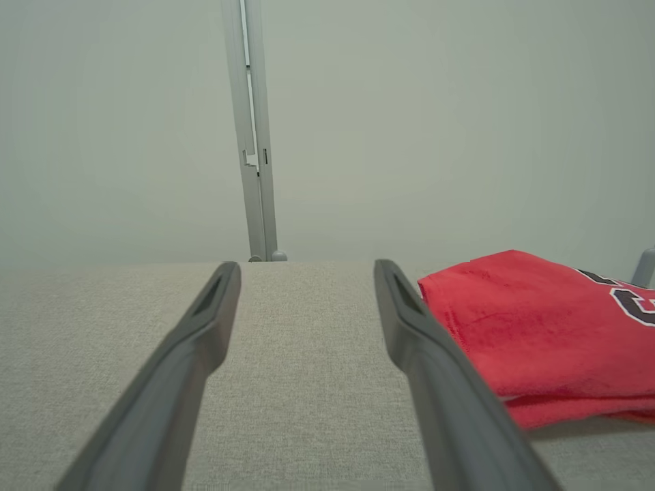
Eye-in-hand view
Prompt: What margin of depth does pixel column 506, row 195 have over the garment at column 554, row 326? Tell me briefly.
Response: Close to 54.8 centimeters.

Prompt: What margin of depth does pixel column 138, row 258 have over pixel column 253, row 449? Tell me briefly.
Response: Close to 61.0 centimeters.

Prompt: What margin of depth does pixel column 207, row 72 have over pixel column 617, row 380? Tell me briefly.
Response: Close to 45.2 centimeters.

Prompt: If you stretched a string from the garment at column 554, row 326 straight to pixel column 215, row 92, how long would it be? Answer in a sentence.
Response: It comes to 72.6 centimeters.

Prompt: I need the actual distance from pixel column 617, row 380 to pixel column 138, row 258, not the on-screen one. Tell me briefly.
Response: approx 92.6 centimeters

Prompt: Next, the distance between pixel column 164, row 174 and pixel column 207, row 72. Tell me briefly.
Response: Somewhere around 25.4 centimeters.

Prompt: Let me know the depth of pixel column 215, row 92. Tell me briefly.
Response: 71.2 centimeters, roughly.

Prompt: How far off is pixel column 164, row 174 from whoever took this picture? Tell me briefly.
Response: Roughly 77.0 centimeters from the viewpoint.

